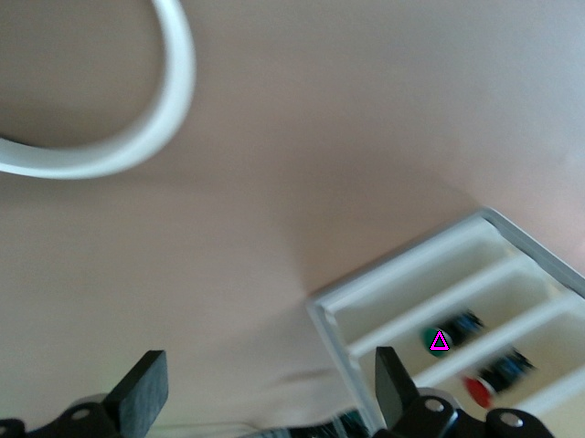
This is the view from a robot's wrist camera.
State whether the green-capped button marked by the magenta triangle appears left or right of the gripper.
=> right
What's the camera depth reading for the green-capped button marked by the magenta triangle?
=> 0.44m
